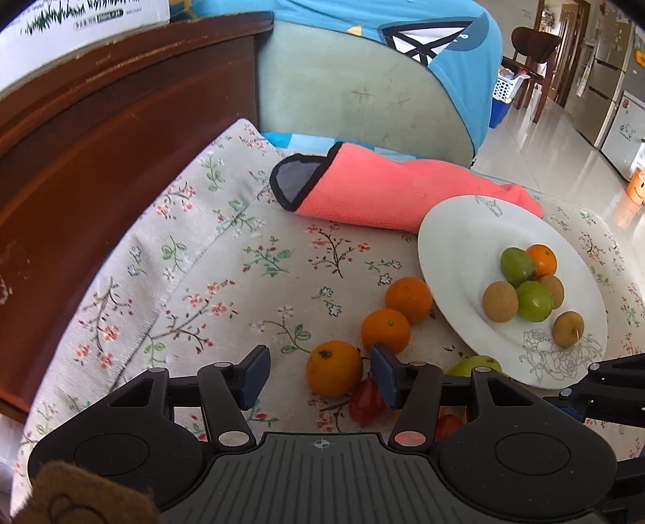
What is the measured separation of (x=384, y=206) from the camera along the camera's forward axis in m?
0.248

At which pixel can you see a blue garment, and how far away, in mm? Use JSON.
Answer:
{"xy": [463, 84], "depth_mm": 283}

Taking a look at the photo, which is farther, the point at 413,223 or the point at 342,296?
the point at 413,223

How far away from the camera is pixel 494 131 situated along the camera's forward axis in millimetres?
1388

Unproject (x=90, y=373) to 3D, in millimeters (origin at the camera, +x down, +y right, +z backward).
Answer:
(60, -146, -141)

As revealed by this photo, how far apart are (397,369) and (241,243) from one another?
0.580 ft

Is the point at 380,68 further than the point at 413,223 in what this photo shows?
Yes

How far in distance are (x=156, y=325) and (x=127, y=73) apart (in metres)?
0.182

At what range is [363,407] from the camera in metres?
0.151

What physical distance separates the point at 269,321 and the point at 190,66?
240 millimetres

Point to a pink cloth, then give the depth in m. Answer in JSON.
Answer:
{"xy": [387, 194], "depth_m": 0.253}

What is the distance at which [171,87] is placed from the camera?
19.7 centimetres

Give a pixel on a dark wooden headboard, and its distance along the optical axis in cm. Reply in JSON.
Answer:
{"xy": [101, 141], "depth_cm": 15.3}

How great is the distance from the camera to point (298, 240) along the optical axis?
0.800 feet

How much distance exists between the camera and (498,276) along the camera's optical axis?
0.226 m

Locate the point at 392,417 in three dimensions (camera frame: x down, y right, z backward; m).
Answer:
(0.079, 0.040, -0.156)

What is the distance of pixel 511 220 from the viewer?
266 millimetres

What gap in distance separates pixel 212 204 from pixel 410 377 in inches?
8.56

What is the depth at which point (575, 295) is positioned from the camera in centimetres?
21.6

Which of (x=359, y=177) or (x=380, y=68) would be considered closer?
(x=359, y=177)
